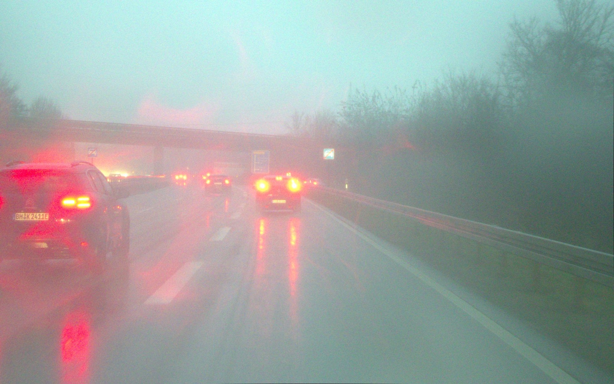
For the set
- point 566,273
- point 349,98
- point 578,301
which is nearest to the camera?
point 578,301

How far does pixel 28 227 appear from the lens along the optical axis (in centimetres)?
1443

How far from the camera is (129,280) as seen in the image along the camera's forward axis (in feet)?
48.1

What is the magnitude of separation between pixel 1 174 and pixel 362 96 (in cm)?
5005

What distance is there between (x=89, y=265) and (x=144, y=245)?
79 centimetres

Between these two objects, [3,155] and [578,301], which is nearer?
[578,301]

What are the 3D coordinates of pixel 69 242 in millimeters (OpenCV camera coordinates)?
(-3134, 719, 14561)

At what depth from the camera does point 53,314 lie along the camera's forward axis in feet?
47.2

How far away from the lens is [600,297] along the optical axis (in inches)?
512

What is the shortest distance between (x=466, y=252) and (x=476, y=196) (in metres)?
31.4

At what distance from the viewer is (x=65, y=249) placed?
1456 cm

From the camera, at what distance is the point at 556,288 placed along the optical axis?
13752 mm

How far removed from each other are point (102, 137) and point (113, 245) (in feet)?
164

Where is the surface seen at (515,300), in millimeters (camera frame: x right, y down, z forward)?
(2493, 1322, 12948)

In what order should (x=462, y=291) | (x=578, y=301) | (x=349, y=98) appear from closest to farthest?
(x=578, y=301), (x=462, y=291), (x=349, y=98)

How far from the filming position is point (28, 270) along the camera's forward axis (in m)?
14.4

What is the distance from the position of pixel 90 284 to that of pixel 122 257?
22.0 inches

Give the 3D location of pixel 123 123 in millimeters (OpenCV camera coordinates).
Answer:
(-10549, -3726, 63808)

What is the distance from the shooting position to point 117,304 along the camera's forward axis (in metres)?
14.7

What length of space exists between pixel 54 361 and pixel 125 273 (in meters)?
1.47

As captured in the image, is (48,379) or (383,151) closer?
(48,379)

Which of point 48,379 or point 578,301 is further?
point 48,379

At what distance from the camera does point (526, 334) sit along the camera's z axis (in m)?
9.87
